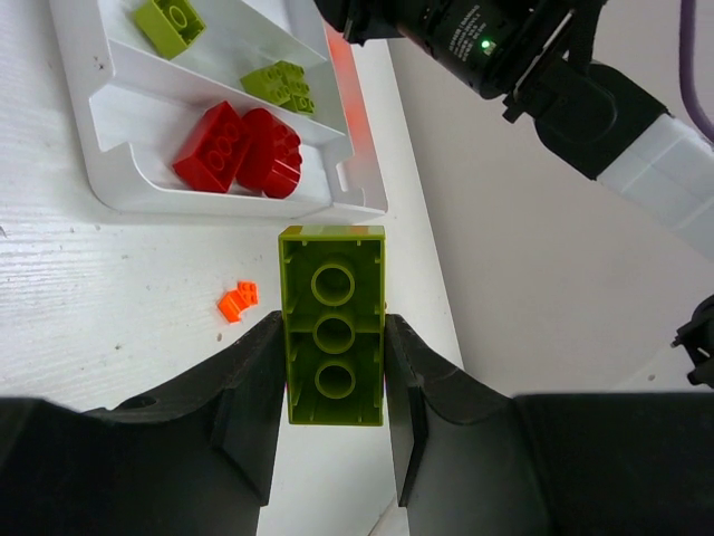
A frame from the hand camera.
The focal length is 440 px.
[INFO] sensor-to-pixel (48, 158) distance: 21.0 cm
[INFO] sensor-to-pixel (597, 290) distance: 72.0 cm
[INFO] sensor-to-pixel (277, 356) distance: 12.0 cm
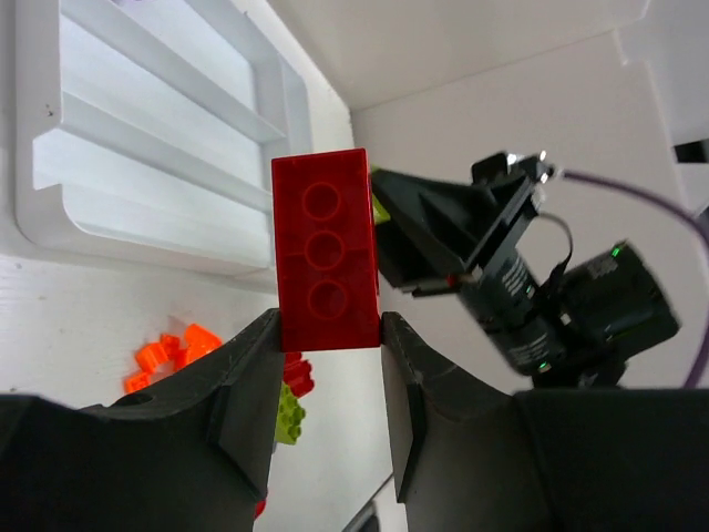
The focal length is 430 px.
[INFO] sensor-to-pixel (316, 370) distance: 53.0 cm
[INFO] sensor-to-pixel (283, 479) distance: 42.1 cm
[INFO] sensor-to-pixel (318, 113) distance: 70.4 cm
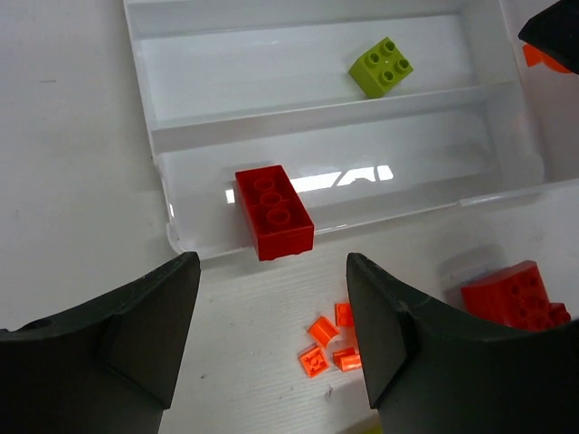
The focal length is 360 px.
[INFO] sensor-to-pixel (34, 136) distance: 22.1 cm
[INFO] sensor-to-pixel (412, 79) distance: 27.8 cm
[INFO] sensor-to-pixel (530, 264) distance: 25.2 cm
